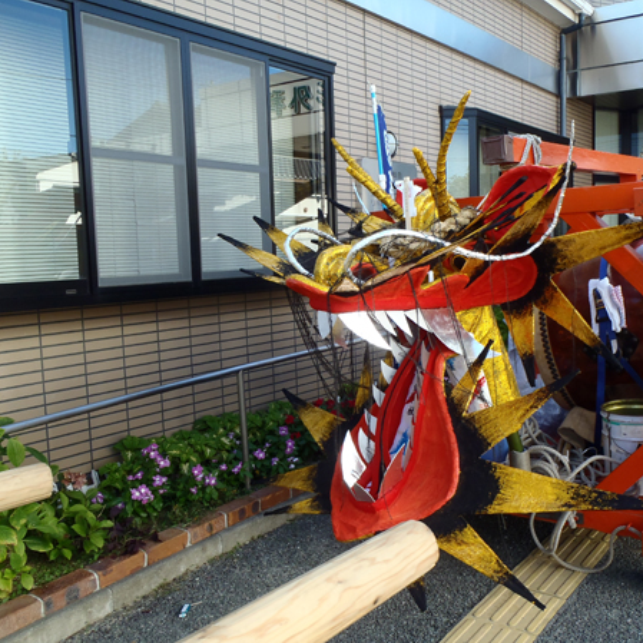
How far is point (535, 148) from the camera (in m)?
3.091
